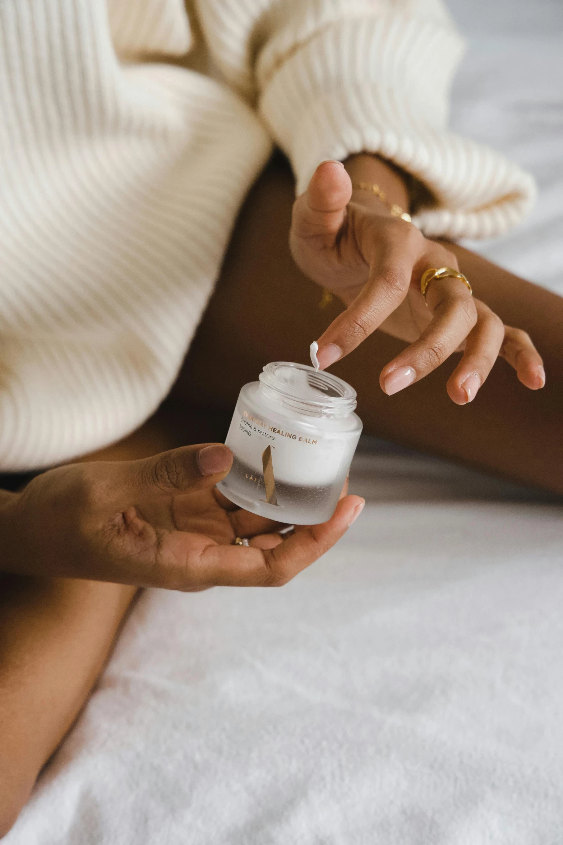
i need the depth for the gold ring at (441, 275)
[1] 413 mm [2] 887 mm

[1]

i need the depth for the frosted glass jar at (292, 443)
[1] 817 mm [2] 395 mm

[2]

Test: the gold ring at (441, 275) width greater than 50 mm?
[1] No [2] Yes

[1]

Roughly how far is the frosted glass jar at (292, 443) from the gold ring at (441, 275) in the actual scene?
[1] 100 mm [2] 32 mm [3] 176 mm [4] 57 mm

[1]

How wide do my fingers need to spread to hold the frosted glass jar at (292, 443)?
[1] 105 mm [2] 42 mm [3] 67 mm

[3]

